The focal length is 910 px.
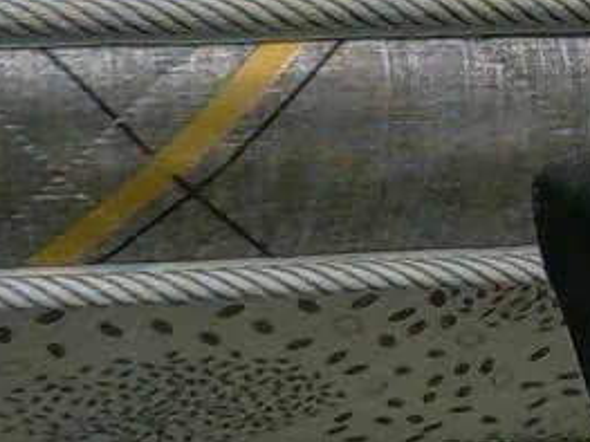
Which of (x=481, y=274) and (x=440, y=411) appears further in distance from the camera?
(x=440, y=411)

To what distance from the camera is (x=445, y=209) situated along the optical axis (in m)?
0.254

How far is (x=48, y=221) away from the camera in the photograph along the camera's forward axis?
0.763ft

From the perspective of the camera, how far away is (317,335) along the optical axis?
27.9 cm

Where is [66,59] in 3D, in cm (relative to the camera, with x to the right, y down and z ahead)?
(-5.7, -4.0, 21.9)

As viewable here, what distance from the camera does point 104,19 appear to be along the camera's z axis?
0.734 feet

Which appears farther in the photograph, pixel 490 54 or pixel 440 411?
pixel 440 411

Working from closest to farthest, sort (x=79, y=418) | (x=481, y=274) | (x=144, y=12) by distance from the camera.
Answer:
(x=144, y=12) → (x=481, y=274) → (x=79, y=418)

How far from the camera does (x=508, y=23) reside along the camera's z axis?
24.7 cm

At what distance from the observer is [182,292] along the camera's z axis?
0.246 meters

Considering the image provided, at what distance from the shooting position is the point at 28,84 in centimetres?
21.8

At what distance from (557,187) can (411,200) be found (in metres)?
0.148

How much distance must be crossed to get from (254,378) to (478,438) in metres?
0.108

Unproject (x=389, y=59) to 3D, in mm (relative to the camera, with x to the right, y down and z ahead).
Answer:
(24, -42, 238)

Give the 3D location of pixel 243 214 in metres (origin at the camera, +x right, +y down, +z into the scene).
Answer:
(-0.014, -0.002, 0.242)

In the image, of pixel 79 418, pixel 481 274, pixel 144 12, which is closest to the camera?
pixel 144 12

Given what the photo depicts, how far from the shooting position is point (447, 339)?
0.965ft

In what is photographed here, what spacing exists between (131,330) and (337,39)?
102 mm

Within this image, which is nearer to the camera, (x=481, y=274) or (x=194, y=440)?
(x=481, y=274)

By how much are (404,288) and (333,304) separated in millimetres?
20

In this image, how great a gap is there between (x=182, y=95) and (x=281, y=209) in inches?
1.62

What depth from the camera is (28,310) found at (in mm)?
244

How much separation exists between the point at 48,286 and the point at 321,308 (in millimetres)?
77
